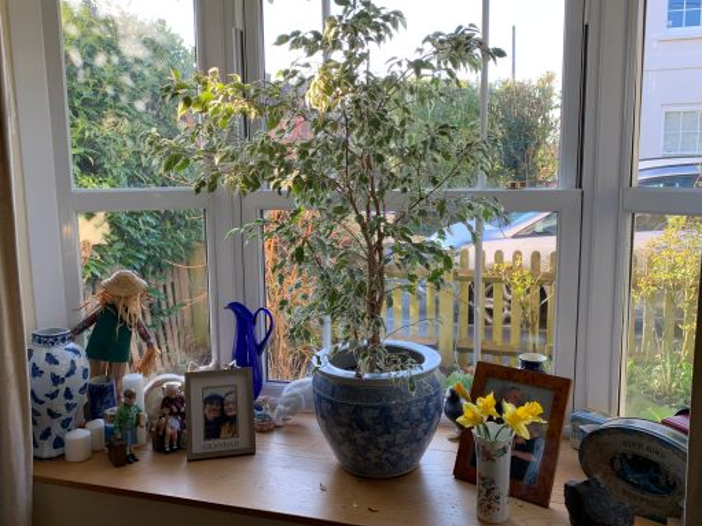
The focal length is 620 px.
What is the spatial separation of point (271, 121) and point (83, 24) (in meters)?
0.75

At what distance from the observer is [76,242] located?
5.86 feet

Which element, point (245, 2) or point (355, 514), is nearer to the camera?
point (355, 514)

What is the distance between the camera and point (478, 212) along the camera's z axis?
4.66 feet

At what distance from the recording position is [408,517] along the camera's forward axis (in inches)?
53.7

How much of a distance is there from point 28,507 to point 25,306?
51 cm

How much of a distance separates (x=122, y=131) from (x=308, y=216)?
0.59 m

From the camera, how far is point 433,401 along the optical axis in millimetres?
1446

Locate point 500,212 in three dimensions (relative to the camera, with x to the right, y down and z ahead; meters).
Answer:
(0.34, -0.12, 1.41)

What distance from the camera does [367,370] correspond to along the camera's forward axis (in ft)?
4.83

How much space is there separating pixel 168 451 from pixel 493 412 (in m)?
0.89

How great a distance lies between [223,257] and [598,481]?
119 centimetres

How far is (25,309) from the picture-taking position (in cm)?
168

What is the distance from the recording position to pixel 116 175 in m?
1.82

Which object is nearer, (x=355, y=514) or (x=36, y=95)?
(x=355, y=514)

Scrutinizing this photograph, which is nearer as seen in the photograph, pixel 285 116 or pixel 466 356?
pixel 285 116

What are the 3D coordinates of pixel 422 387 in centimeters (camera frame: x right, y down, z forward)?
(16, 28, 142)

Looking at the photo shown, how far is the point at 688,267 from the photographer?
144 cm

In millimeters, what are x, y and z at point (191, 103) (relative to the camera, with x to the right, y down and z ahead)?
(-353, -354, 1391)

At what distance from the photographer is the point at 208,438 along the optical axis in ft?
5.39

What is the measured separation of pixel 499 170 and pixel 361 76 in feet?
1.66
